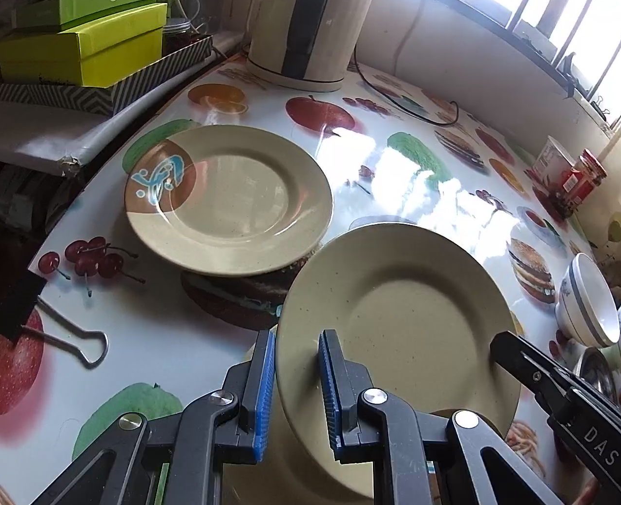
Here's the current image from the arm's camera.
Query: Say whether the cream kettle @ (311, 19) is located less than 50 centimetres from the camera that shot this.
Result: Yes
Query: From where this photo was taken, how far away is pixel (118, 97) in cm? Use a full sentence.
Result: The distance between the lens and pixel (118, 97) is 23.8 centimetres.
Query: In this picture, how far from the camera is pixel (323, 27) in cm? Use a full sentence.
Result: Pixel (323, 27) is at a depth of 28.7 centimetres.
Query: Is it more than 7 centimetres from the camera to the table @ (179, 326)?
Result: Yes
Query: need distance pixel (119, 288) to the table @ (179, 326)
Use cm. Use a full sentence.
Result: A string stretched from pixel (119, 288) to the table @ (179, 326) would measure 4.7 centimetres.
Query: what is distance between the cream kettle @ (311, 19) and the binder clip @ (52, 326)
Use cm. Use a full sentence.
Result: Going straight from the cream kettle @ (311, 19) to the binder clip @ (52, 326) covers 33.6 centimetres.
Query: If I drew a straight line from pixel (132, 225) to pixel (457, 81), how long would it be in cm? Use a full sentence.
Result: The distance separating pixel (132, 225) and pixel (457, 81) is roughly 65.5 centimetres.
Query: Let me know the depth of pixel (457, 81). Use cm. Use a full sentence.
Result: From where the picture was taken, pixel (457, 81) is about 51.1 centimetres away.
